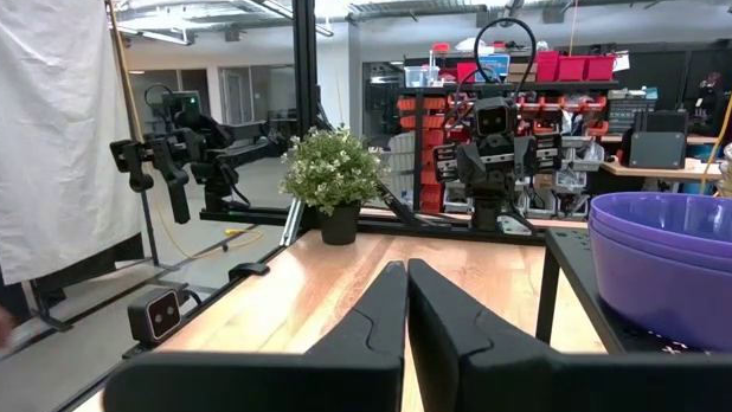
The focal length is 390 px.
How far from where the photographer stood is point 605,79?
243.1cm

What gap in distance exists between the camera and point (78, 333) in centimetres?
186.7

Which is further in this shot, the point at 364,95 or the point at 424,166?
the point at 364,95

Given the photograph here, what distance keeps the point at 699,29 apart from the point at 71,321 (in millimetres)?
6005

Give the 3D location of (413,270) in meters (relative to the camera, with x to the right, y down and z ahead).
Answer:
(0.012, 0.016, 0.095)

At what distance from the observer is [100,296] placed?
7.354ft

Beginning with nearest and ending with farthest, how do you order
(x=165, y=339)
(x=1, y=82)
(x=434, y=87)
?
(x=165, y=339)
(x=1, y=82)
(x=434, y=87)

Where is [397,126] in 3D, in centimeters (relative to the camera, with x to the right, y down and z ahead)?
(30.7, -78.1, 375.6)

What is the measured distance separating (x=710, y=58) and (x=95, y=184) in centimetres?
570.4

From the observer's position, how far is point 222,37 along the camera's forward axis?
14.108 ft

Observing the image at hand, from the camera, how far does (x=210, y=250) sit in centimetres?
301.0

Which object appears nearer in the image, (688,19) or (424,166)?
(424,166)

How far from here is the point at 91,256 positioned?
2.357 m

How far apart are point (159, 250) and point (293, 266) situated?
2.808 m

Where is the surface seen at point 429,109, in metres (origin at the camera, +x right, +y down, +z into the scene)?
(0.552, -0.840, 3.345)

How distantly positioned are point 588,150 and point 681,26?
9.920 ft

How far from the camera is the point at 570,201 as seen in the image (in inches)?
99.40

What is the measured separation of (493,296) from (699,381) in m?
0.539

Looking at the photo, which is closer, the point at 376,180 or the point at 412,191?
the point at 376,180

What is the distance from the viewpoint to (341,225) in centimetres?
71.8

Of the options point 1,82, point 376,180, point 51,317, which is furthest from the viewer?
point 51,317

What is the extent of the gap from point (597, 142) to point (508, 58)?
84.0cm

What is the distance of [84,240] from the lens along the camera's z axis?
2085 millimetres
